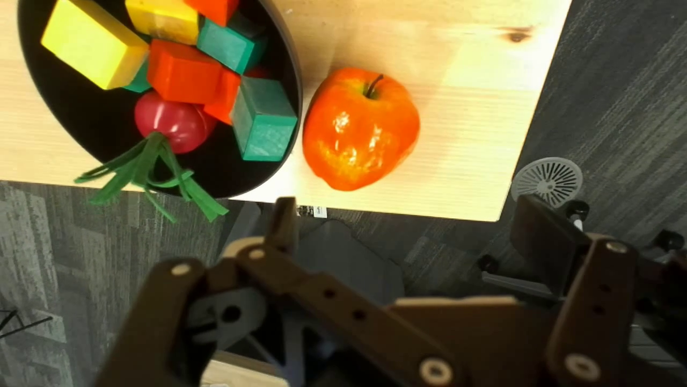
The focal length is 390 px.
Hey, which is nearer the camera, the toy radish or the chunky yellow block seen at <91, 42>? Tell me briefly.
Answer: The chunky yellow block is closer to the camera.
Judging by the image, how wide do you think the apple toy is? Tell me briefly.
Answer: Just about 83 mm.
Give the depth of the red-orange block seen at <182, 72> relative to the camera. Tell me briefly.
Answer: 269 mm, roughly.
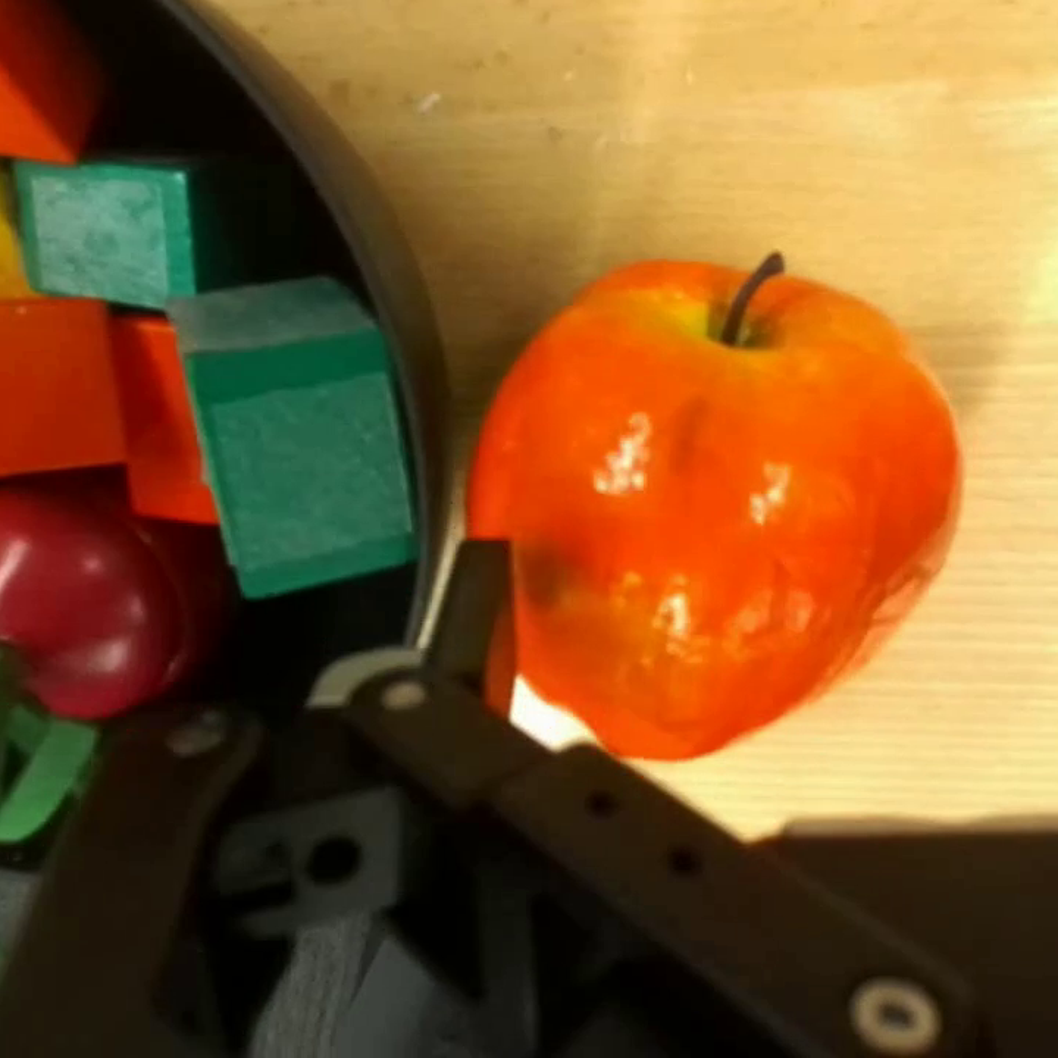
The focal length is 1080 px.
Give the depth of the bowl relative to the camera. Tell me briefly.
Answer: 187 mm, roughly.
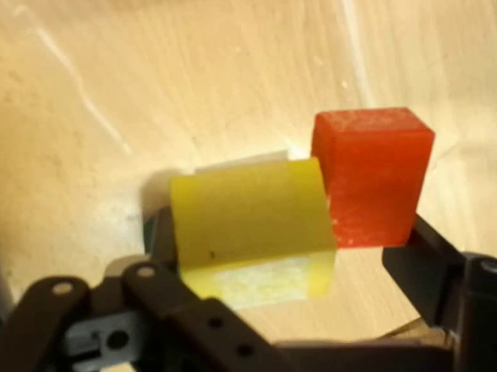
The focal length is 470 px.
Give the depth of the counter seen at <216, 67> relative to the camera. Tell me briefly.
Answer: 224 mm, roughly.
